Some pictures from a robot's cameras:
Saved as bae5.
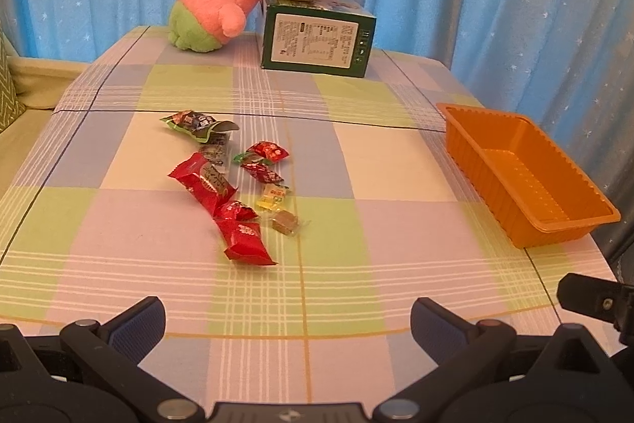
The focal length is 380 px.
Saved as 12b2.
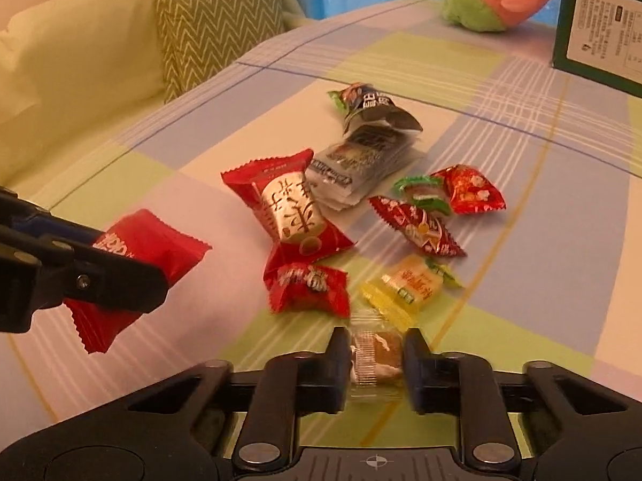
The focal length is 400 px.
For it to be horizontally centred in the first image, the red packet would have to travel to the right.
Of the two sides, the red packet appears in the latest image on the right.
